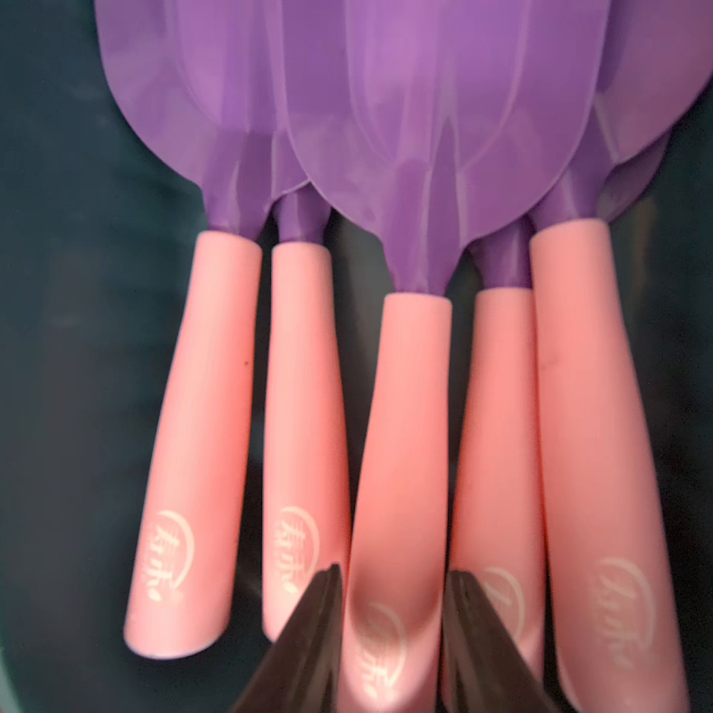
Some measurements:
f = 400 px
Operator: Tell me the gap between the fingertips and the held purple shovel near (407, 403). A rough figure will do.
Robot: 4 cm
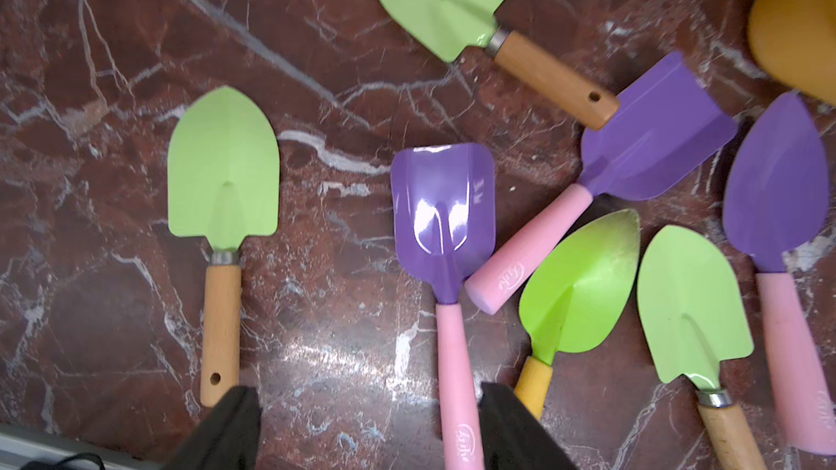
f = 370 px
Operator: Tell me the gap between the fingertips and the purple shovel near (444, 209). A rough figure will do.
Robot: 16 cm
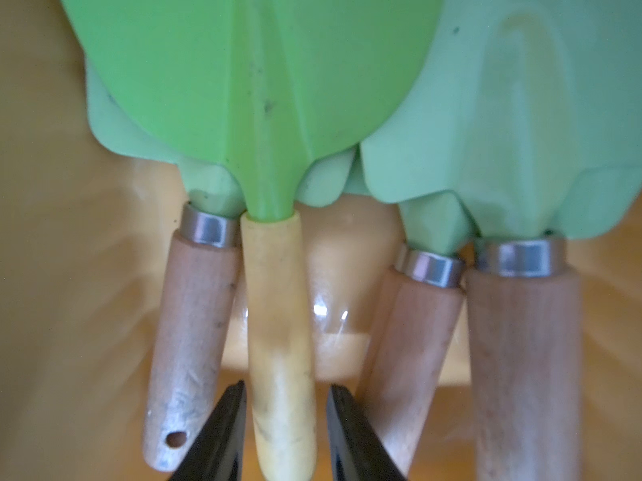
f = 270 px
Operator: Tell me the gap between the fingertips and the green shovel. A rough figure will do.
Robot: 4 cm
